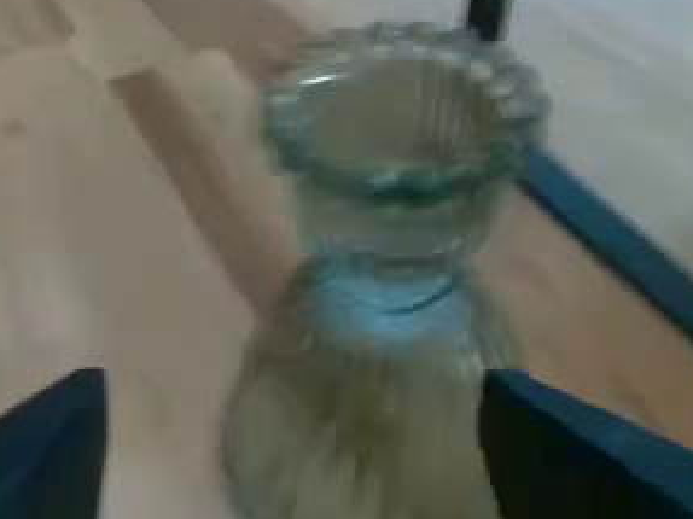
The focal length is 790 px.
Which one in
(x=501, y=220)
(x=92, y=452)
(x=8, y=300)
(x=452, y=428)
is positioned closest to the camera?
(x=92, y=452)

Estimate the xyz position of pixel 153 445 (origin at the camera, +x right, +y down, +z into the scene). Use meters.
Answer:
(-0.044, 0.042, 0.171)

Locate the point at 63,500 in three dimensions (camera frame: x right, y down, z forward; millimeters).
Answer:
(-31, 26, 81)

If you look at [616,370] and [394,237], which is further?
[616,370]

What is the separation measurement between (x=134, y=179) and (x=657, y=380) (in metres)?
0.154

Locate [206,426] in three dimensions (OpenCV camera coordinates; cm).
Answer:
(-3.2, 3.8, 17.5)

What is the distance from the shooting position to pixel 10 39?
0.299m

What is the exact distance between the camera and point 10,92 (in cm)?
27.3

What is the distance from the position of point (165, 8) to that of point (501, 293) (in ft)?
0.629

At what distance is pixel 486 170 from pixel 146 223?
0.464ft

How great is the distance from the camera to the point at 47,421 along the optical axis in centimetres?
8.2

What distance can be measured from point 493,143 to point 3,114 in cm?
21.3

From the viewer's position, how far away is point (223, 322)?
197mm

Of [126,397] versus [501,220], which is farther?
[501,220]

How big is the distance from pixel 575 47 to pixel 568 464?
22.8cm

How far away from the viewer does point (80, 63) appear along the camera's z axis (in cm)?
28.5

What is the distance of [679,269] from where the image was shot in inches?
8.23

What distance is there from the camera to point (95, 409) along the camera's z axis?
3.70 inches

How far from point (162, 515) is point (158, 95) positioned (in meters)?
0.159

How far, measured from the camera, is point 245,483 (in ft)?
0.535

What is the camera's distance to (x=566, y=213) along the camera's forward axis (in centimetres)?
22.3

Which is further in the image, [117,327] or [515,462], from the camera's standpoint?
[117,327]

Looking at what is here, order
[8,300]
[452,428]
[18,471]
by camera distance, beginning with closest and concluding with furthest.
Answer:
[18,471], [452,428], [8,300]
